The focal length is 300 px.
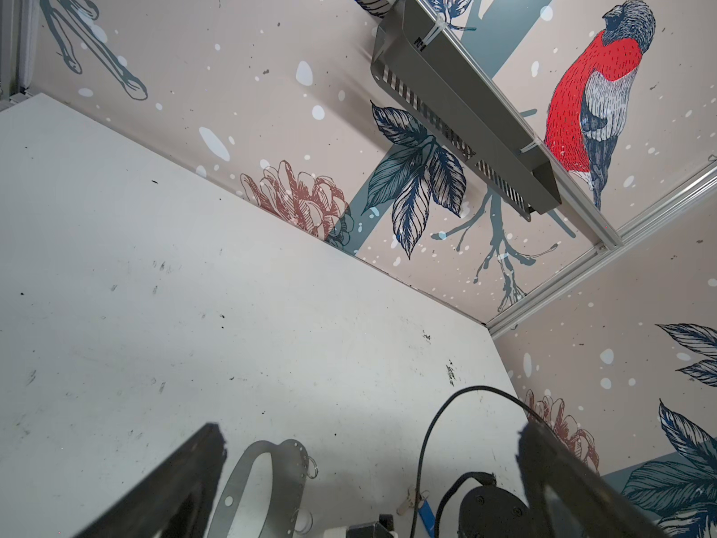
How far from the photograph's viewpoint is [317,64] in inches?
19.75

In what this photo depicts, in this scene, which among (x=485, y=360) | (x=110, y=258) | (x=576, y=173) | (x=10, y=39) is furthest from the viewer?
(x=485, y=360)

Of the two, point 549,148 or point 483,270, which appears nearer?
point 549,148

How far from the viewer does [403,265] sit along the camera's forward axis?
816mm

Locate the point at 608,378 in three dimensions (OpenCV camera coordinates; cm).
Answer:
(60.7, 24.6, 71.6)

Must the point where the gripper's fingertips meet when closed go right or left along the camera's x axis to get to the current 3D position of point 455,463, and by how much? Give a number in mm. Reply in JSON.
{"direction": "right", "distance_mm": 167}

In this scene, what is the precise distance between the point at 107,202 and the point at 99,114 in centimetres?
20.6

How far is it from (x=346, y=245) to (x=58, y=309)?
1.701 ft

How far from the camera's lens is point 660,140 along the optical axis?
63.5 centimetres

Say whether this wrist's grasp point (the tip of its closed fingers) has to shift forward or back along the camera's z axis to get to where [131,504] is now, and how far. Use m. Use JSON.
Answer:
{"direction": "back", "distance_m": 0.028}

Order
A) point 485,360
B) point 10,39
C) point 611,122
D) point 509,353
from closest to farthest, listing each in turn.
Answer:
point 10,39 → point 611,122 → point 485,360 → point 509,353

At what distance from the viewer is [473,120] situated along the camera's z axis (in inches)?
16.31

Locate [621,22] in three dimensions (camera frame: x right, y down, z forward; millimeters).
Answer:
(455, -397, 496)

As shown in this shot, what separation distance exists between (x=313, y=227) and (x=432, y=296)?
16.61 inches

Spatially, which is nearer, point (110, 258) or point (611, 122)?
point (110, 258)

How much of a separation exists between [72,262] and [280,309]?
0.250 metres

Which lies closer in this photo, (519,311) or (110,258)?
(110,258)

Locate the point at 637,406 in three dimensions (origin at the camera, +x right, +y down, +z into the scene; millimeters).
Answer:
(620, 285, 654)

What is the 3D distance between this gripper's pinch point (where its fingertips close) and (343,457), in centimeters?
36.3

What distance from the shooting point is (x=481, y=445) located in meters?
0.601

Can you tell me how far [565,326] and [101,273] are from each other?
1.015m

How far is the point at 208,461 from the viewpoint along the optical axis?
8.9 centimetres

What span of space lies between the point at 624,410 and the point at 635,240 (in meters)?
0.401

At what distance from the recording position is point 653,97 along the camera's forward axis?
1.891 feet

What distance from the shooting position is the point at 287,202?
656 mm

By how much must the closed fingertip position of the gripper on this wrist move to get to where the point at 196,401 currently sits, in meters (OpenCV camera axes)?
(-0.179, 0.087, 0.246)

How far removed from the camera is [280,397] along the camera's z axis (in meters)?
0.404
